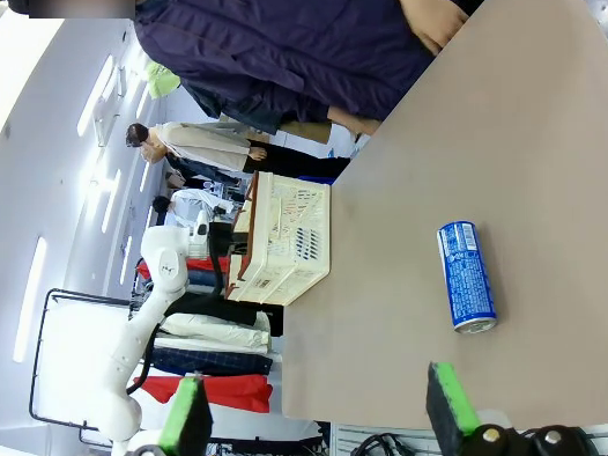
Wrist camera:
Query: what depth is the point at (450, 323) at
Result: 21.2 inches
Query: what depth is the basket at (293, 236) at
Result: 39.9 inches
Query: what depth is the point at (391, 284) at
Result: 28.1 inches
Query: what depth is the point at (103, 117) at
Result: 182.1 inches
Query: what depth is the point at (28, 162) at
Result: 117.2 inches
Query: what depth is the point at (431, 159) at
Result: 25.7 inches
